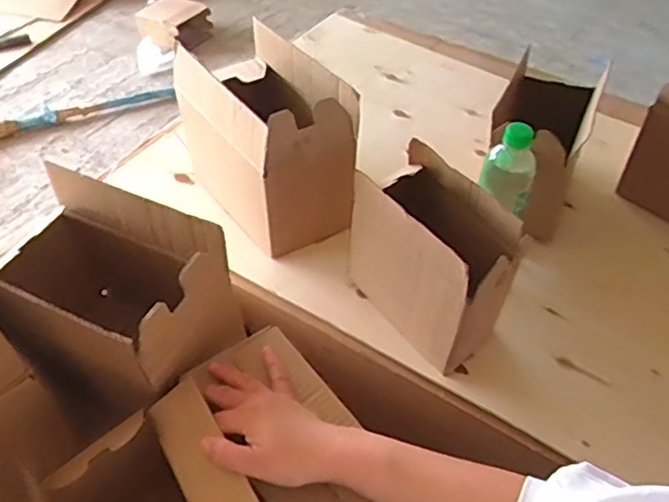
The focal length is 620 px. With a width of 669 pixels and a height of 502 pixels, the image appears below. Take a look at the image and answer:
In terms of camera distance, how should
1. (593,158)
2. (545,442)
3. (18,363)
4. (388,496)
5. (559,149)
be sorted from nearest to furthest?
(388,496) → (18,363) → (545,442) → (559,149) → (593,158)

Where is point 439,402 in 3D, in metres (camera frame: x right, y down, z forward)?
(0.124, 0.179, 0.736)

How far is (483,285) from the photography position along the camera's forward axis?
65.6 cm

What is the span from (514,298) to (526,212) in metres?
0.12

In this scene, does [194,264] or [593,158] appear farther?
[593,158]

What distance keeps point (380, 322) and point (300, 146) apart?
0.805 ft

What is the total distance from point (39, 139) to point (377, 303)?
2091mm

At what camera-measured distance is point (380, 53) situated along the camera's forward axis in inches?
49.56

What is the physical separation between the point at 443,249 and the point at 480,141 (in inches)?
19.83

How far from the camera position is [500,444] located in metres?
0.71

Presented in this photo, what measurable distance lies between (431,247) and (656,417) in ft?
1.08

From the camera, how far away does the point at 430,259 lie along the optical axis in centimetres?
67.7

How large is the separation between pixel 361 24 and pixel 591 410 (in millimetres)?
939

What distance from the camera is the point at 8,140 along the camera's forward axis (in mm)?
2406

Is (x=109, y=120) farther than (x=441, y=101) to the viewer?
Yes

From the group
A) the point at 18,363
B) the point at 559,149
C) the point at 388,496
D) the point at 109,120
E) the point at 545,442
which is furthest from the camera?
the point at 109,120

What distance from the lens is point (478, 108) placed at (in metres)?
1.16

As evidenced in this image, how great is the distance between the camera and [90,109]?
8.431 feet

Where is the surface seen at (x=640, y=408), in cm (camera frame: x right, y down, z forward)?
(35.3, 18.2, 71.9)

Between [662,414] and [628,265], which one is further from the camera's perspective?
[628,265]

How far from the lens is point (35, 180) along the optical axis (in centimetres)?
221.9

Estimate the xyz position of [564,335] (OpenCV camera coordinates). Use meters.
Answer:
(0.291, 0.106, 0.789)

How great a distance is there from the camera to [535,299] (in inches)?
32.94
